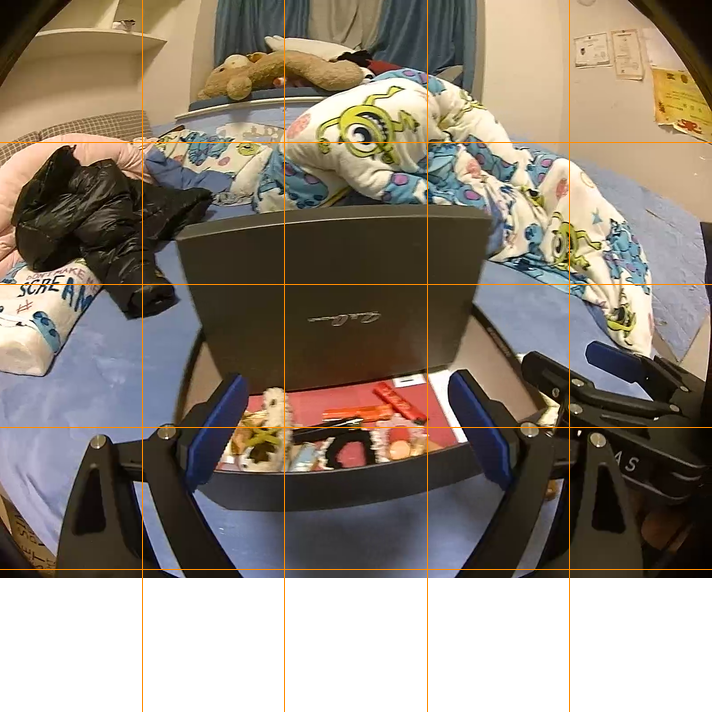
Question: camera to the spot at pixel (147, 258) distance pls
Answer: Measured from the camera, the spot at pixel (147, 258) is 456 mm away.

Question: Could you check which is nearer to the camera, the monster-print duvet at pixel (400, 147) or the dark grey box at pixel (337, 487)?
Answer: In the depth comparison of the monster-print duvet at pixel (400, 147) and the dark grey box at pixel (337, 487), the closer one is the dark grey box.

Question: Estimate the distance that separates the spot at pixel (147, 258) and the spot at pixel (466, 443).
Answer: From the spot at pixel (147, 258) to the spot at pixel (466, 443) it is 614 mm.

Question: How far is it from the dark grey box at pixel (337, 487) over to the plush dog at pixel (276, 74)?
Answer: The distance separating the dark grey box at pixel (337, 487) and the plush dog at pixel (276, 74) is roughly 1442 mm.

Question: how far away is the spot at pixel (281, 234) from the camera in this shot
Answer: Along the camera's viewing axis, the spot at pixel (281, 234) is 218 mm out.

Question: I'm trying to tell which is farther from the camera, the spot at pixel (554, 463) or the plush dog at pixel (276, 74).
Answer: When the spot at pixel (554, 463) and the plush dog at pixel (276, 74) are compared by camera distance, the farther is the plush dog at pixel (276, 74).

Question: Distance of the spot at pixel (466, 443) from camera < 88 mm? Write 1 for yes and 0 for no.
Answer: 0

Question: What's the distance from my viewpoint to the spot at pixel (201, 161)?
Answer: The distance between the lens and the spot at pixel (201, 161) is 1030 mm.

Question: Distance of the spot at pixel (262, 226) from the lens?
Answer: The photo places the spot at pixel (262, 226) at a depth of 212 mm.

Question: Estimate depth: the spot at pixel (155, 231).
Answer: Relative to the camera, the spot at pixel (155, 231) sits at a depth of 667 mm.

